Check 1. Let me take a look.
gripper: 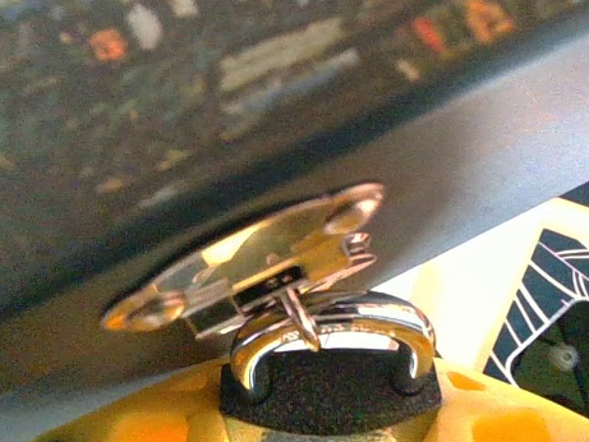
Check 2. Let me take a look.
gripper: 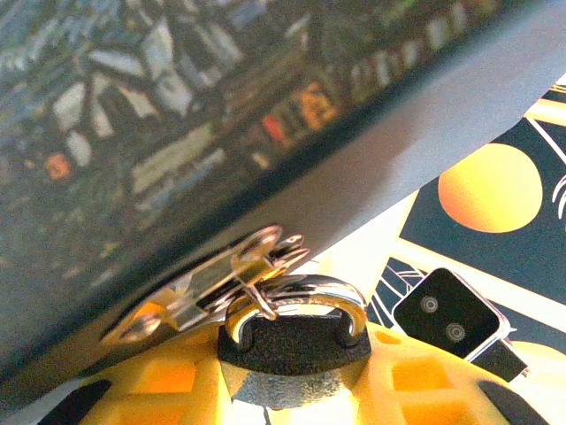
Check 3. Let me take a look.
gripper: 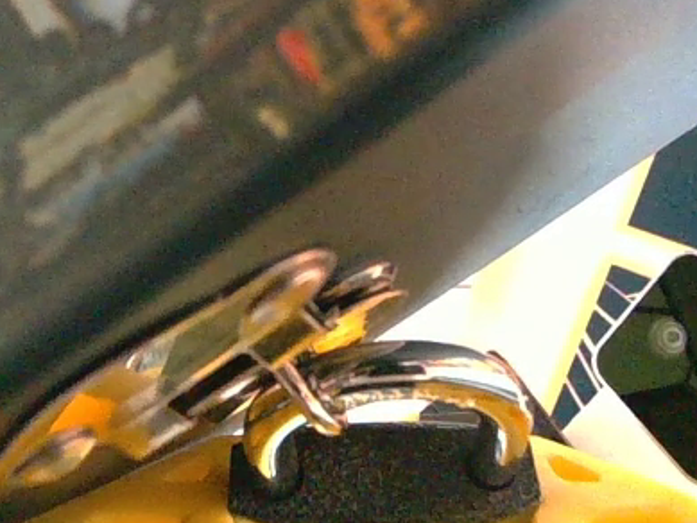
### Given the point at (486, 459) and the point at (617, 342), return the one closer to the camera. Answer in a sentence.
The point at (486, 459) sits closer.

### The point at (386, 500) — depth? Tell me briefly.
Maybe 7.0 centimeters.

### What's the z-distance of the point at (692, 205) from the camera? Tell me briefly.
About 68.9 centimeters from the camera.

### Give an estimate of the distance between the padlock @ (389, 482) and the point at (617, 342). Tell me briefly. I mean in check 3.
Approximately 12.3 centimeters.

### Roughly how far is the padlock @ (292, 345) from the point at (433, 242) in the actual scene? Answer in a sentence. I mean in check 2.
My estimate is 68.0 centimeters.

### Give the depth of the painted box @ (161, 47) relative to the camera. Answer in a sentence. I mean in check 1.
I'd say 4.3 centimeters.

